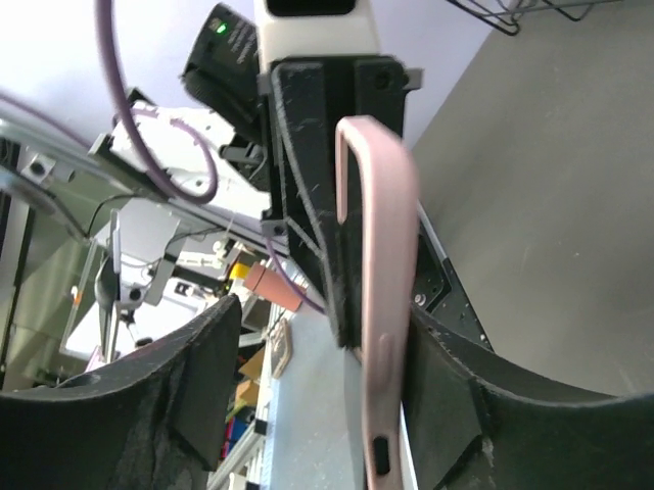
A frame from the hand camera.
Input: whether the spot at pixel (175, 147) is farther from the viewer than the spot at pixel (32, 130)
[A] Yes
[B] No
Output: [B] No
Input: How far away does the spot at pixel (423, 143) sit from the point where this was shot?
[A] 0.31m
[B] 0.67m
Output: [B] 0.67m
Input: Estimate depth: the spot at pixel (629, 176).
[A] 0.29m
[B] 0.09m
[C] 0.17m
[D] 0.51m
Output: [A] 0.29m
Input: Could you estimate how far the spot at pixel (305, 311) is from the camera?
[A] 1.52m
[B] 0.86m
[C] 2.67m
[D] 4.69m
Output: [B] 0.86m
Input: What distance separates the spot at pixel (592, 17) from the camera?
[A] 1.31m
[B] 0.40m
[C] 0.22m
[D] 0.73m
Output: [B] 0.40m
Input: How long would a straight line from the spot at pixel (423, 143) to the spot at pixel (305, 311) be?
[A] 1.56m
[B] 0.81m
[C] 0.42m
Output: [C] 0.42m
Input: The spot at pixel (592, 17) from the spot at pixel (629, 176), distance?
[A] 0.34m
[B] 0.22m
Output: [B] 0.22m
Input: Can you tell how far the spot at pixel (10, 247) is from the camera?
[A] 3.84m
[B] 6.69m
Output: [A] 3.84m
